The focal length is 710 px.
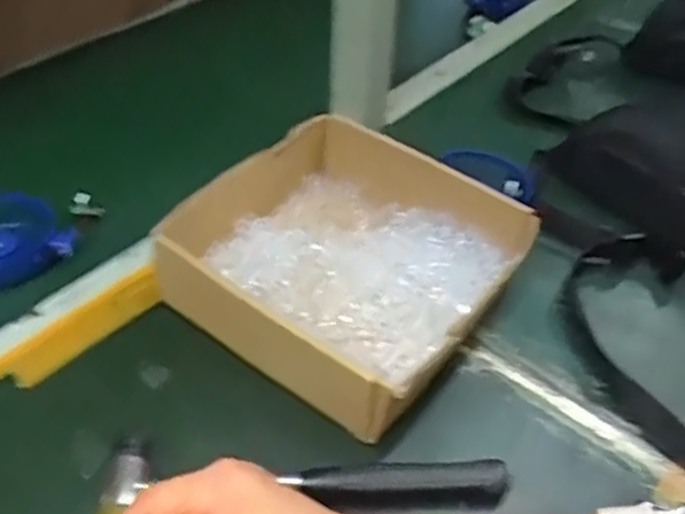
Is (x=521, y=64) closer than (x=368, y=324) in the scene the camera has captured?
No

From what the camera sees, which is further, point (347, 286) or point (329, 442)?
point (347, 286)

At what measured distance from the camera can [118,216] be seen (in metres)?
0.751

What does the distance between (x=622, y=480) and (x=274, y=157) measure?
34.4cm

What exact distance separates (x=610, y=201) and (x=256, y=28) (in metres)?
0.357

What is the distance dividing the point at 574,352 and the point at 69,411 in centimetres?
34.9

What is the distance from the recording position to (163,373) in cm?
48.0

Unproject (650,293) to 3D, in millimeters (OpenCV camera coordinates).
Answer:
(247, 29, 573)

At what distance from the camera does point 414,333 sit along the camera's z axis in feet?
1.647

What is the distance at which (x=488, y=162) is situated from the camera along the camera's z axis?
632 millimetres

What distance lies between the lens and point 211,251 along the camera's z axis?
0.538 meters

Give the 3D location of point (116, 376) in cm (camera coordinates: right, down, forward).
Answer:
(-15.0, 8.0, 47.4)

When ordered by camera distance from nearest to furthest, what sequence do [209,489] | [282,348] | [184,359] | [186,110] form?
[209,489]
[282,348]
[184,359]
[186,110]

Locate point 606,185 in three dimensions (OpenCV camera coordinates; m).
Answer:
(0.229, -0.062, 0.620)

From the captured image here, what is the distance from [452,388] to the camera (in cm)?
49.4

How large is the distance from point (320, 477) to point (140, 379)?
143mm

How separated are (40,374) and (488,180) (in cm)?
40.5

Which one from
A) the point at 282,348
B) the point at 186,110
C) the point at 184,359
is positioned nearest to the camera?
the point at 282,348

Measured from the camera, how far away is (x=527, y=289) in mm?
563

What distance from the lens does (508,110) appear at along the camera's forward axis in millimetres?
672

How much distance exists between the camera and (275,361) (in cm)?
46.1

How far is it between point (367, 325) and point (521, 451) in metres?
0.131

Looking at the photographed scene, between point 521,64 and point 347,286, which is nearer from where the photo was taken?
point 347,286
